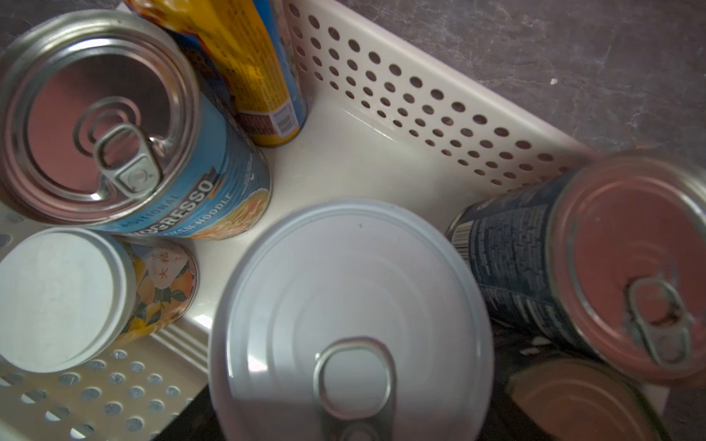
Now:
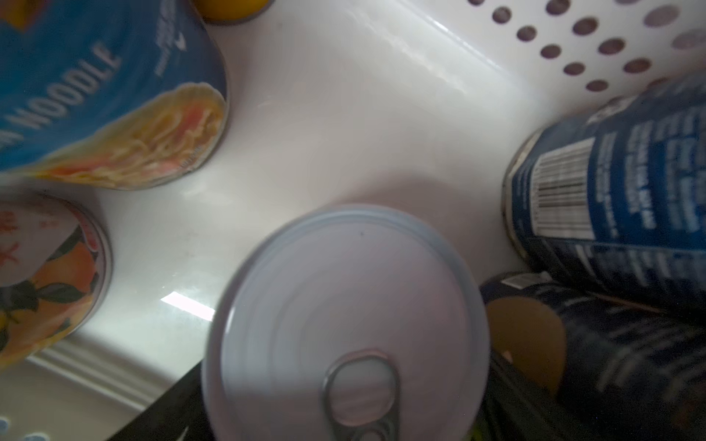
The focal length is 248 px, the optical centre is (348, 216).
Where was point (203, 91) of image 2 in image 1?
[259, 192]
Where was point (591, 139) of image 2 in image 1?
[472, 221]
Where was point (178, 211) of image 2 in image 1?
[237, 252]
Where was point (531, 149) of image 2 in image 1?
[458, 219]
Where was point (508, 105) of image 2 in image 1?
[445, 189]
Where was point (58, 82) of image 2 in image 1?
[212, 209]
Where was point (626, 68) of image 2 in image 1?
[505, 175]
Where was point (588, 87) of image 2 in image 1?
[492, 181]
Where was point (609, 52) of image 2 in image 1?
[492, 167]
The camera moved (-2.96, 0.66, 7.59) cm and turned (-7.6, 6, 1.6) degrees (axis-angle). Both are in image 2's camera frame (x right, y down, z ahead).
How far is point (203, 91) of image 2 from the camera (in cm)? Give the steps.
In image 1: (259, 192)
Lens distortion: small, but non-square pixels can throw off triangulation
Estimated depth ~ 9.1 cm
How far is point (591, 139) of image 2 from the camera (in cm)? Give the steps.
In image 1: (472, 221)
Lens distortion: small
Without the rotation = (472, 221) rotated by (7.6, -6, -1.6) degrees = (441, 185)
Parallax in x = 441 - 591 = -150 px
Pixels from centre = 441 - 348 = 93 px
Depth = (focal length * move right - pixels from centre * move ahead) / parallax = (248 * (-2.96) - 93 * 7.59) / (-150) = (-734.08 - 705.87) / (-150) = -1439.95 / (-150) = 9.6 cm
